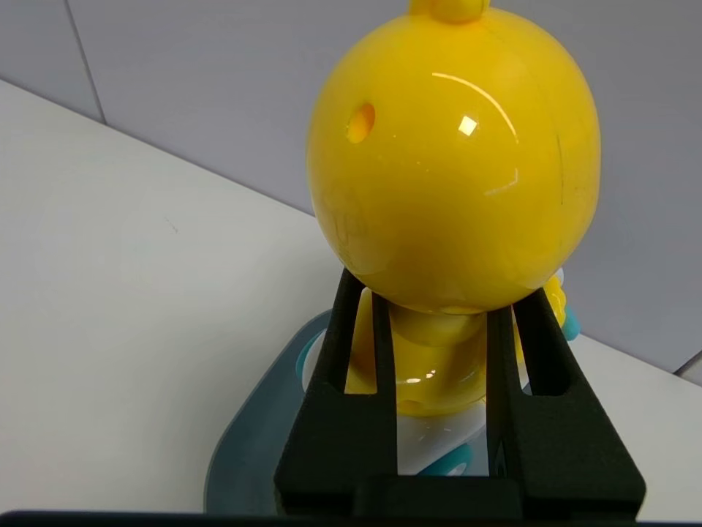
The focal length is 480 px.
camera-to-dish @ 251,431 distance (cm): 20.0
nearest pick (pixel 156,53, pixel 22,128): pixel 156,53
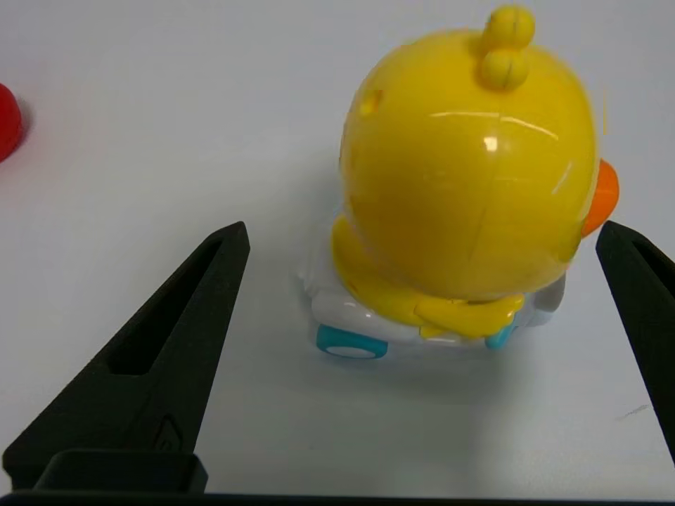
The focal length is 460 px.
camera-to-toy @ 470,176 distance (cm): 7.4
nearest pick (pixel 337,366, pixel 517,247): pixel 517,247
